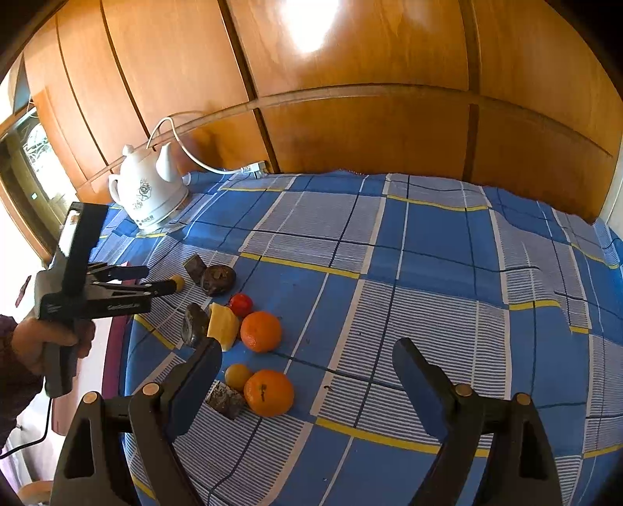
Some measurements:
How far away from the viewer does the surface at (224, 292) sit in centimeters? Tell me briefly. The surface at (224, 292) sits about 27.7 centimeters away.
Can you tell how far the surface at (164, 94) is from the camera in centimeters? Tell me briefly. 37.9 centimeters.
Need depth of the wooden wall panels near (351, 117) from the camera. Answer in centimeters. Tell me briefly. 34.4 centimeters.
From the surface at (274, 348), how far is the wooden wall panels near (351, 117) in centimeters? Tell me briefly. I get 37.6 centimeters.
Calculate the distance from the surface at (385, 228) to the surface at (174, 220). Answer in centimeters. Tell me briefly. Approximately 41.2 centimeters.
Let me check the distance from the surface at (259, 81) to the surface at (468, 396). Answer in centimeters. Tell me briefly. It's about 49.5 centimeters.
